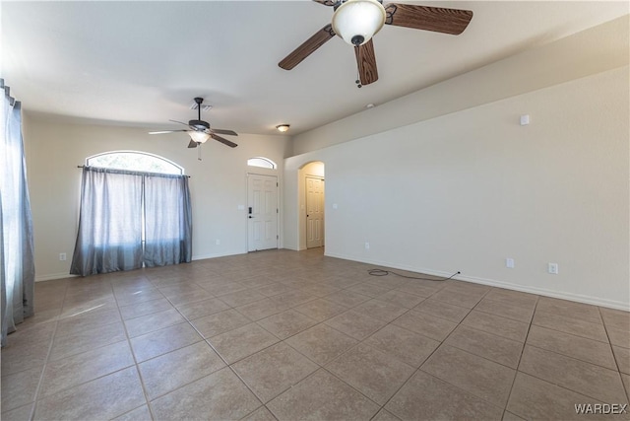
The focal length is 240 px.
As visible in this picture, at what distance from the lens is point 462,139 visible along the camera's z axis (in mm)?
3707

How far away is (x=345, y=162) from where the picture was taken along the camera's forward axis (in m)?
5.43

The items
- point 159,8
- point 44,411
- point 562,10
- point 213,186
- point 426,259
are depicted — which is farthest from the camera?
point 213,186

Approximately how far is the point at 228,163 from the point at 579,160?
20.2 ft

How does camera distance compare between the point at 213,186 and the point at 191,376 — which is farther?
the point at 213,186

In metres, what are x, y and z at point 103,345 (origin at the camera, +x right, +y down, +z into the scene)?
(-1.84, 1.17, 2.07)

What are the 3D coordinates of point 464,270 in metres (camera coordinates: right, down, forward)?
(2.33, 0.94, 3.72)

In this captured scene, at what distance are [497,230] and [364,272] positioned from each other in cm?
210

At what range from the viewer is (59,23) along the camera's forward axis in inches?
79.3

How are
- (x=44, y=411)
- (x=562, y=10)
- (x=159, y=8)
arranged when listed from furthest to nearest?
1. (x=562, y=10)
2. (x=159, y=8)
3. (x=44, y=411)

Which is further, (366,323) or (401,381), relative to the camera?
(366,323)

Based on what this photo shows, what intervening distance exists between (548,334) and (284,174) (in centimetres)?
610

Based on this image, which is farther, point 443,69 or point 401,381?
point 443,69

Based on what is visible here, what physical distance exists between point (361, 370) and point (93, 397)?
1741 millimetres

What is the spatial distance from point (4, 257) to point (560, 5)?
574 cm

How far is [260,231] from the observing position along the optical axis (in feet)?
21.6

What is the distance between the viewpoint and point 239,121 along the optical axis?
490cm

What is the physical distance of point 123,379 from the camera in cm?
165

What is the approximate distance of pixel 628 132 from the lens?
102 inches

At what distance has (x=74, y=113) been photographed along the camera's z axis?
3.73 meters

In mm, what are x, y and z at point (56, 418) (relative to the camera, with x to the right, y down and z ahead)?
(-1454, 1169, 1341)

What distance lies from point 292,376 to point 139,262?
4512 millimetres

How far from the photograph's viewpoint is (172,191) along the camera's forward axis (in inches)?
200
